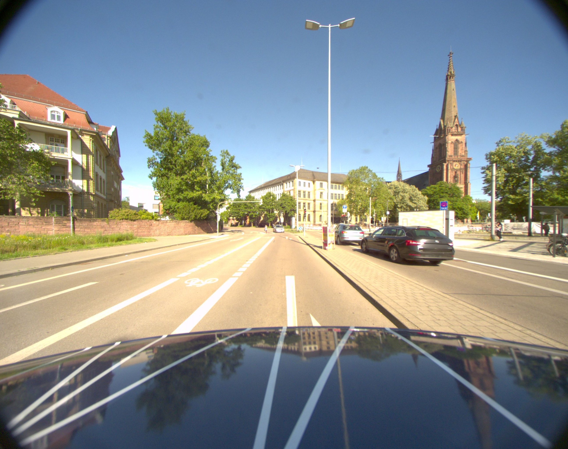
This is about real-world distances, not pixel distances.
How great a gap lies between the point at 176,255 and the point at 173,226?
19.3 meters

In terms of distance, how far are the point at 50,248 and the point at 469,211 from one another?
103989mm

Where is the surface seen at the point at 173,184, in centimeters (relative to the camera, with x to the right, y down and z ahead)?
(-2063, -772, 3696)

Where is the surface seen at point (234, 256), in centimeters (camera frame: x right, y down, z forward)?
(-277, 165, 1098)

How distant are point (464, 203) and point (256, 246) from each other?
301 feet

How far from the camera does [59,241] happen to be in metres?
12.6

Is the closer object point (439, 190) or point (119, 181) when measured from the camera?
point (119, 181)

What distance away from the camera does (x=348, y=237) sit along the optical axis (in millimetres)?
13809

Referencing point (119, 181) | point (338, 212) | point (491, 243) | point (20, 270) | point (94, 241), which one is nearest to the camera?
point (20, 270)

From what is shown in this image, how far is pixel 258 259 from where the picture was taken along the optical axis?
9.98m

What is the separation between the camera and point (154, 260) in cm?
1031

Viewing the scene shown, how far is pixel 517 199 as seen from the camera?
38076 millimetres

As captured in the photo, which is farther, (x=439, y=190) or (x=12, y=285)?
(x=439, y=190)

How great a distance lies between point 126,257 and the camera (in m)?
11.6

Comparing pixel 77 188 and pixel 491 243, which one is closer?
pixel 491 243

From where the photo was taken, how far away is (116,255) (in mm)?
11349

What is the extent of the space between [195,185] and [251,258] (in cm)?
2881

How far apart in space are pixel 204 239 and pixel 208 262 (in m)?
15.0

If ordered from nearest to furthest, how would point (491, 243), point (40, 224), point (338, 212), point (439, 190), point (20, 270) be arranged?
point (20, 270)
point (491, 243)
point (40, 224)
point (338, 212)
point (439, 190)

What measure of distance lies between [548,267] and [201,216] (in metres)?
33.9

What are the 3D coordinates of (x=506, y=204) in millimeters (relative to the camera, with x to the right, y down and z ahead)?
(45974, -4528, 41480)

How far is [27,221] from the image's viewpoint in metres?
18.3

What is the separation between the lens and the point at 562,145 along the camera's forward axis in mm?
37777
